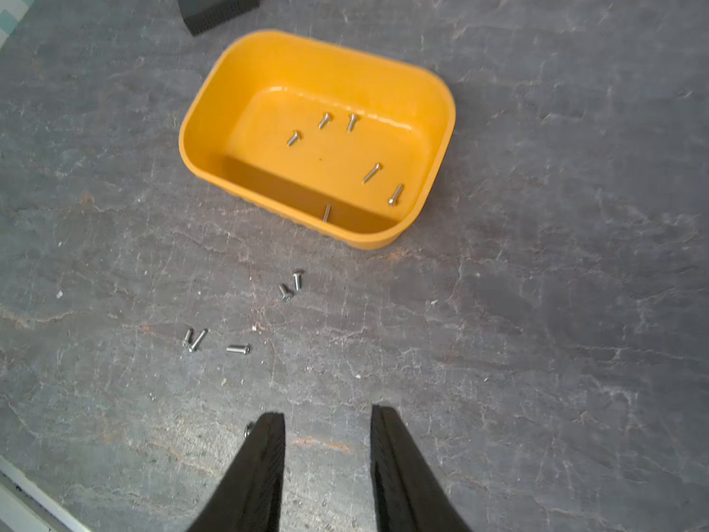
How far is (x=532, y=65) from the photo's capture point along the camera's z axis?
0.362m

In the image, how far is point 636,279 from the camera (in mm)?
304

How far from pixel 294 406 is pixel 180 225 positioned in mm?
223

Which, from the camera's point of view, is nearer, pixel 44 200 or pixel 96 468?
pixel 96 468

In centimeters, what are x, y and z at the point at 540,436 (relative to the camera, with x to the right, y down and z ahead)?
(15.0, 12.9, 27.9)

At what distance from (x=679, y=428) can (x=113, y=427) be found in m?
0.490

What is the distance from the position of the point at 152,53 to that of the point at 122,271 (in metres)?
0.292

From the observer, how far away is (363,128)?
35.5 centimetres

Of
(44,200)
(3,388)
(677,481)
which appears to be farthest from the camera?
(44,200)

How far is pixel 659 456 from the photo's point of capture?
0.893 ft

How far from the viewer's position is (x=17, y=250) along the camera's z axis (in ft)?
1.161

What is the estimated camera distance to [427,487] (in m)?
0.071

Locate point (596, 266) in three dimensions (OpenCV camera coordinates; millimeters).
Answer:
(217, -1, 308)

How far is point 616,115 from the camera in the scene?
34.2 cm

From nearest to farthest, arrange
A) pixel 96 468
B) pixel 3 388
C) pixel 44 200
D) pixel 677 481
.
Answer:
1. pixel 677 481
2. pixel 96 468
3. pixel 3 388
4. pixel 44 200

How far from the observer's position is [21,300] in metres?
0.338

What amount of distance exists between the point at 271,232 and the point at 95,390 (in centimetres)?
23.6

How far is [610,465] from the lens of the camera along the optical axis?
0.272 metres

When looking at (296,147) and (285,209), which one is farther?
(296,147)

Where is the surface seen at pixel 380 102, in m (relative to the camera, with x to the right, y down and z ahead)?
(0.027, -0.167, 0.348)

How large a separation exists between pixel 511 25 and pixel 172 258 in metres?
0.460

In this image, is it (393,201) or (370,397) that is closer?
(370,397)

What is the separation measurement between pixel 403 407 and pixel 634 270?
23.4 centimetres
